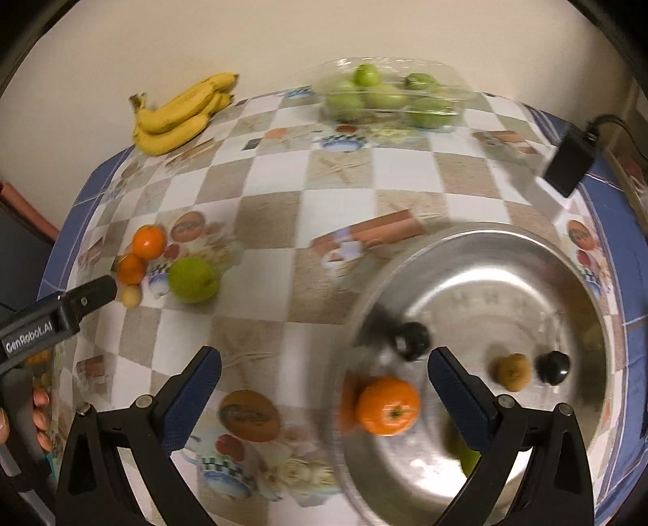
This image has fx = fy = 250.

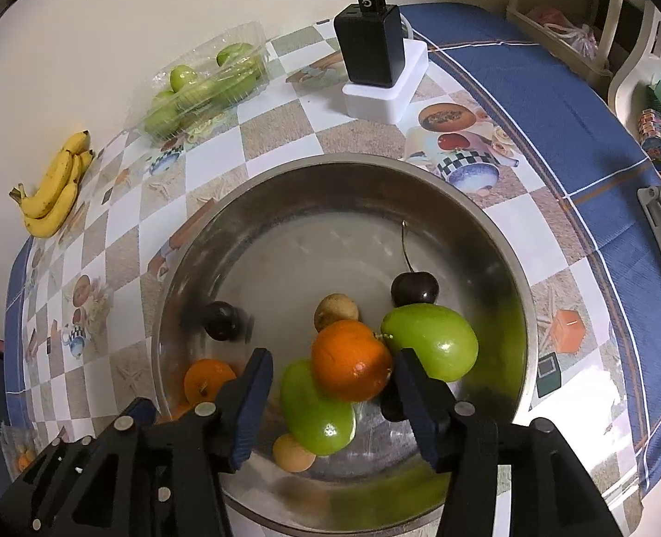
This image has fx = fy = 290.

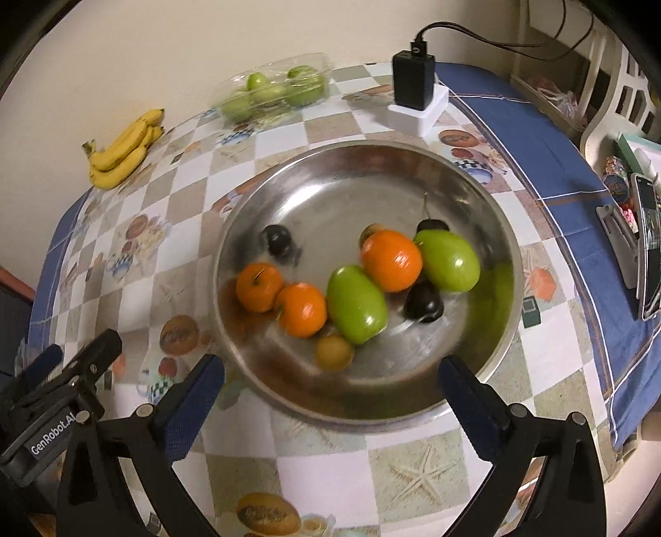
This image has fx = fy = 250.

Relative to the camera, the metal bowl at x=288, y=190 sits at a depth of 22.3 cm.
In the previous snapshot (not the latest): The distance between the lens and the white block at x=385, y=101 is 19.3 cm.
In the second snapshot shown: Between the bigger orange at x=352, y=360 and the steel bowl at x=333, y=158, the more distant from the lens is the steel bowl.
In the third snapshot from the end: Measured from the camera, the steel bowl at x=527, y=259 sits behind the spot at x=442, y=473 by 2.7 cm.
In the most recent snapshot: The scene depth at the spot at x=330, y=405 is 14.5 cm.
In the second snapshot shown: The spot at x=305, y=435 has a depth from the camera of 12.5 cm.
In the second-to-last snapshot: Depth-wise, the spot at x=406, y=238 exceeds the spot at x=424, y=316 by 4.9 cm.
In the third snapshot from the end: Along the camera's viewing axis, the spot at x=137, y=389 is 17.9 cm out.
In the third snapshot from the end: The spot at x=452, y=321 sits 16.0 cm from the camera.
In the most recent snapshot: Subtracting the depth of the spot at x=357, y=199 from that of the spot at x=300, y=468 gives -7.6 cm.
